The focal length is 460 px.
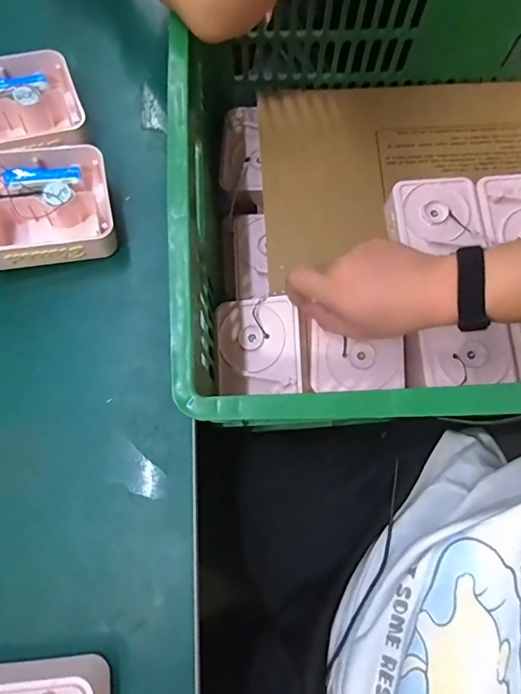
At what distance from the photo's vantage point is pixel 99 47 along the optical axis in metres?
0.595

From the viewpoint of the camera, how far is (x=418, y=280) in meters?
0.408

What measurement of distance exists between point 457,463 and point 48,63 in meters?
0.579

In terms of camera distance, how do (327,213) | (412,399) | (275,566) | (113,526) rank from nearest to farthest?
(412,399), (113,526), (275,566), (327,213)

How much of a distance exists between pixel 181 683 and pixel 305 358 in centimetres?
30.2

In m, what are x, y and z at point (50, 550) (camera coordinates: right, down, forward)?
(-0.174, 0.169, 0.384)

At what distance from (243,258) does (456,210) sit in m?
0.254

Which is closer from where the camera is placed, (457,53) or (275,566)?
(275,566)

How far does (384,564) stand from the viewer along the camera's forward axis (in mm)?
451

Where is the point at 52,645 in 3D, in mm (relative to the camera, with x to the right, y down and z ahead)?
(-165, 236, 366)

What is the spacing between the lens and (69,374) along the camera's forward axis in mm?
421

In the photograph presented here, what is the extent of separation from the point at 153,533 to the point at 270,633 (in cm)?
20.4

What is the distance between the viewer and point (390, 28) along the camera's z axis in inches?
21.22

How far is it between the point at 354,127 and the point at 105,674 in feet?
2.090

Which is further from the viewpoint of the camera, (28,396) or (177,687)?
(28,396)

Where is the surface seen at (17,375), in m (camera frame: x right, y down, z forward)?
(-0.221, 0.026, 0.420)

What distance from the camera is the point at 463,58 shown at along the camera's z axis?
59.9 cm

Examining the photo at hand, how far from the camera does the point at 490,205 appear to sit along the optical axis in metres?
0.528

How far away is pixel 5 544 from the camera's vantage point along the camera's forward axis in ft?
1.261

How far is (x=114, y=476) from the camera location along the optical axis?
15.86 inches

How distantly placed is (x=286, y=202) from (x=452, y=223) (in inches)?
7.69

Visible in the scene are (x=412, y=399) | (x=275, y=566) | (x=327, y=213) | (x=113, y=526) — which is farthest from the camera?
(x=327, y=213)

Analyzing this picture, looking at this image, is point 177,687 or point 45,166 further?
point 45,166
